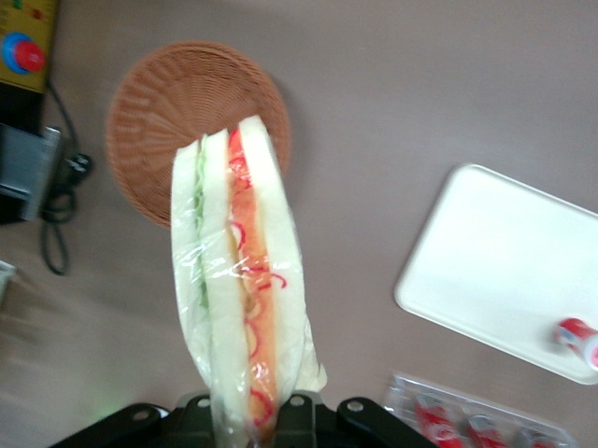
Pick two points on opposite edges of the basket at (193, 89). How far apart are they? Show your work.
Actual span ≈ 28.8 cm
Edge pixels: (110, 164), (274, 85)
Apparent span = √((274 - 110)² + (164 - 85)²) = 182 px
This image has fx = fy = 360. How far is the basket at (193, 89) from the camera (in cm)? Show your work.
Depth = focal length · actual span / apparent span = 360 · 28.8 / 182 = 57.0 cm
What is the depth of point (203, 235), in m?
0.134
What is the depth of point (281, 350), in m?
0.121
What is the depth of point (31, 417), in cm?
72.3
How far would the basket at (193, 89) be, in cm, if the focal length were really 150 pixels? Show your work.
Depth = focal length · actual span / apparent span = 150 · 28.8 / 182 = 23.7 cm
